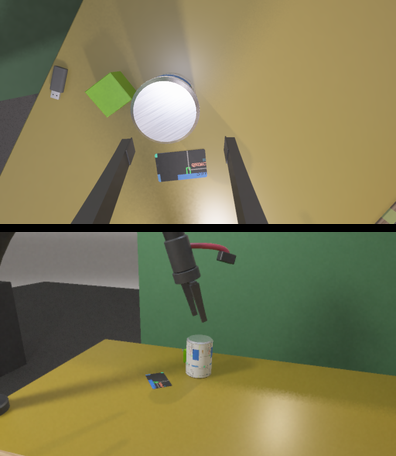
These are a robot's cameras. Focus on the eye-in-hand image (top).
How far left or right of the fingertips is the cube?
=> Left by 0.099 metres.
I need to line up with the plug. How far sideways?
=> Left by 0.189 metres.
How far forward is the plug, measured from the fingertips along where the gripper points?
=> 0.161 metres.
from the fingertips, is the card under 0.09 metres away
=> No.
How far must you still advance to be level with the cube?
=> 0.126 metres.
